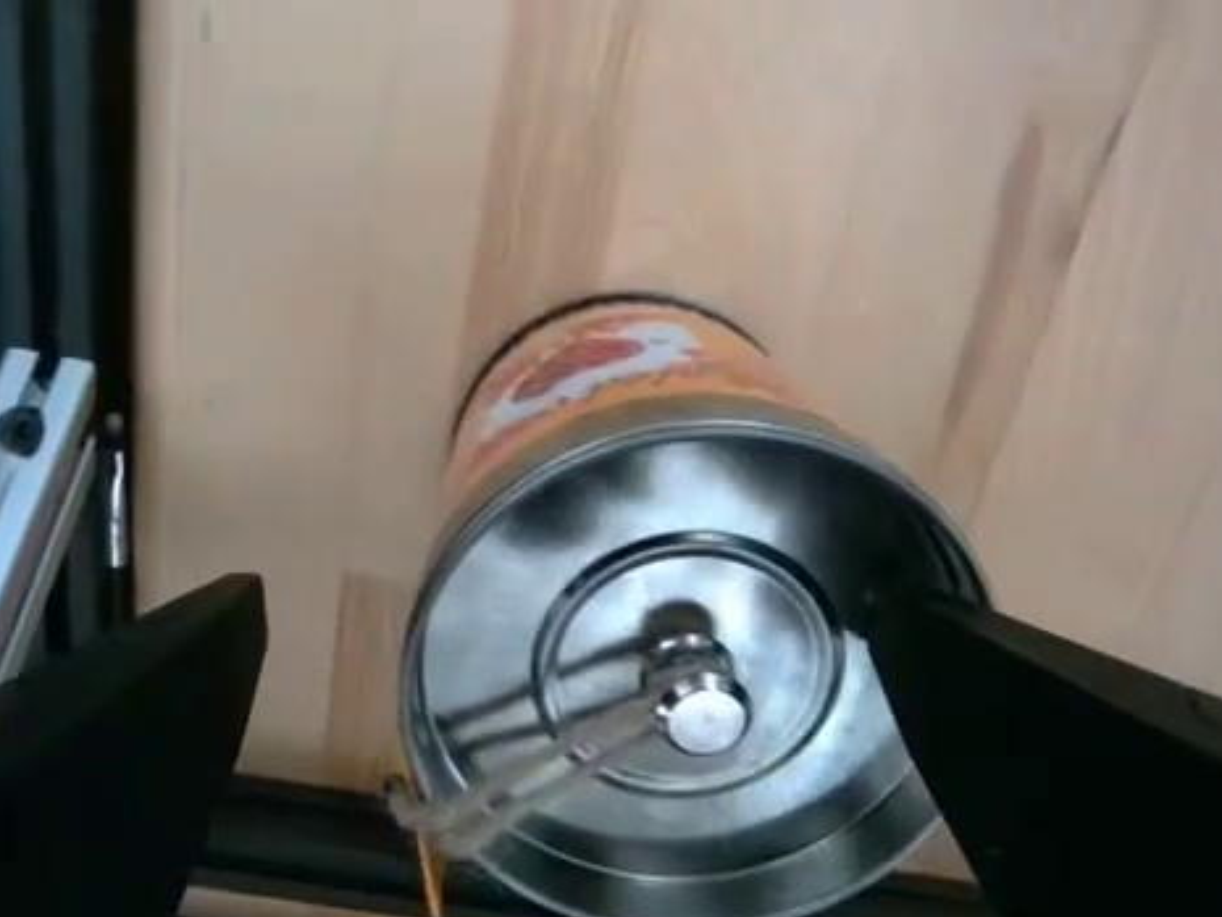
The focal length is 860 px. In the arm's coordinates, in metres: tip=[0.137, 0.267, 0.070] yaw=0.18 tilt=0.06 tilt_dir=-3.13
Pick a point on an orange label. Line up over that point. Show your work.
Orange label: pixel (626, 353)
Going straight down, the gripper lands at: (580, 608)
Offset right in the picture ≈ 0.008 m
Offset up in the picture ≈ 0.026 m
Picture right, in the arm's axes = (cos(yaw), sin(yaw)) = (cos(0.18), sin(0.18)) = (0.984, 0.179)
Picture up, in the arm's axes = (-sin(yaw), cos(yaw)) = (-0.179, 0.984)
Move = offset right × picture right + offset up × picture up = 0.008 × (0.984, 0.179) + 0.026 × (-0.179, 0.984) = (0.003, 0.027) m
Target = tip + move = (0.137, 0.267) + (0.003, 0.027) = (0.140, 0.294) m
Distance to move = √(0.003² + 0.027²) = 0.027 m
Lined up before moving (within 0.02 m)? 0.027 ≥ 0.02, so no
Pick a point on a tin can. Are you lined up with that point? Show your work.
Tin can: pixel (674, 516)
Going straight down, the gripper lands at: (580, 608)
Offset right in the picture ≈ 0.011 m
Offset up in the picture ≈ 0.012 m
Picture right, in the arm's axes = (cos(yaw), sin(yaw)) = (cos(0.18), sin(0.18)) = (0.984, 0.179)
Picture up, in the arm's axes = (-sin(yaw), cos(yaw)) = (-0.179, 0.984)
Move = offset right × picture right + offset up × picture up = 0.011 × (0.984, 0.179) + 0.012 × (-0.179, 0.984) = (0.009, 0.014) m
Target = tip + move = (0.137, 0.267) + (0.009, 0.014) = (0.146, 0.281) m
Distance to move = √(0.009² + 0.014²) = 0.017 m
Lined up (within 0.02 m)? 0.017 < 0.02, so yes
